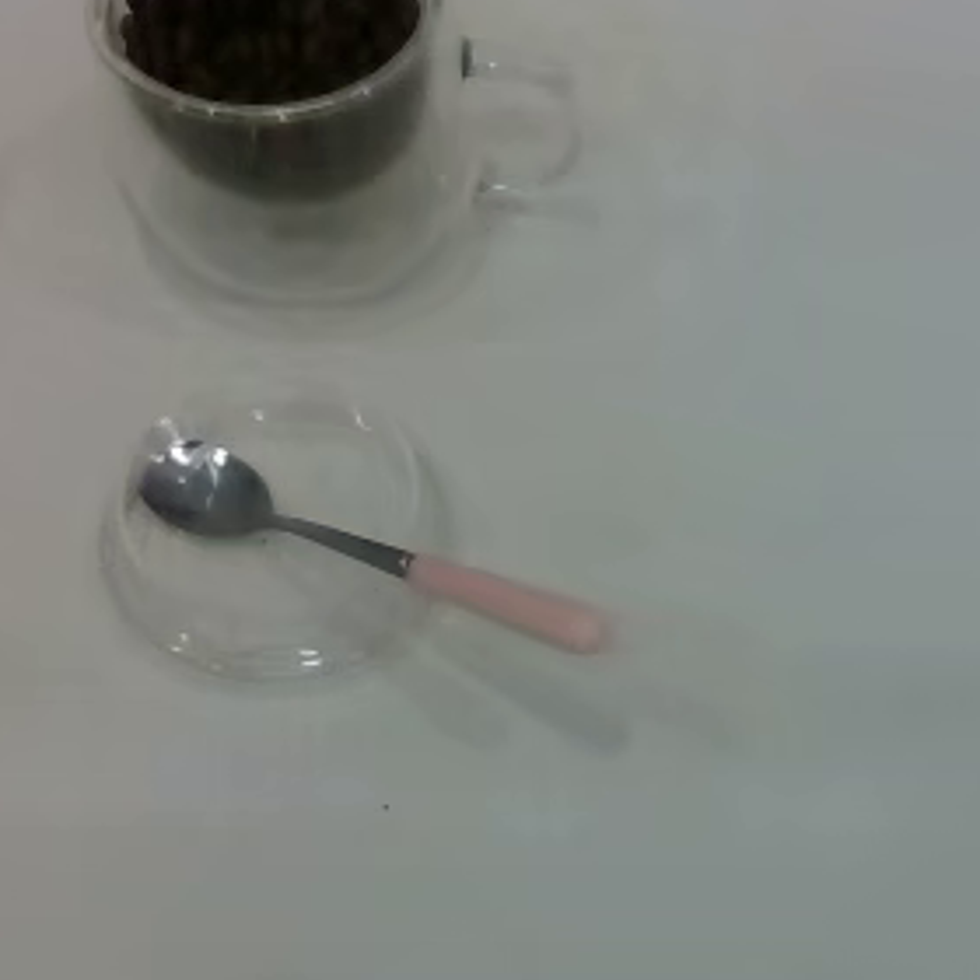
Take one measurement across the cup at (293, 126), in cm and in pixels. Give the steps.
Physical size ≈ 13.2 cm
Opposite edges: (110, 126), (575, 126)
Apparent size = 575 - 110 = 465 px
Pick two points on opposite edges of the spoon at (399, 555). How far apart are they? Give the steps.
Physical size ≈ 12.9 cm
Opposite edges: (146, 471), (608, 625)
Apparent size = sqrt((608 - 146)^2 + (625 - 471)^2) = 487 px
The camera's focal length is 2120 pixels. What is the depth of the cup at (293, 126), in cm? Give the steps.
Distance from the camera = focal length * physical size / apparent size = 2120 * 13.2 / 465 = 60.2 cm
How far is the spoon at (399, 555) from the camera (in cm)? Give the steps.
Distance from the camera = focal length * physical size / apparent size = 2120 * 12.9 / 487 = 56.2 cm
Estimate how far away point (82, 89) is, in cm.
62.0
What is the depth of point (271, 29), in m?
0.547
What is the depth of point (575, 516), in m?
0.561
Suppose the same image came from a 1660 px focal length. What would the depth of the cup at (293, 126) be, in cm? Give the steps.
Distance from the camera = focal length * physical size / apparent size = 1660 * 13.2 / 465 = 47.1 cm
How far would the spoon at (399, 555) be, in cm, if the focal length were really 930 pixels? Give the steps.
Distance from the camera = focal length * physical size / apparent size = 930 * 12.9 / 487 = 24.6 cm
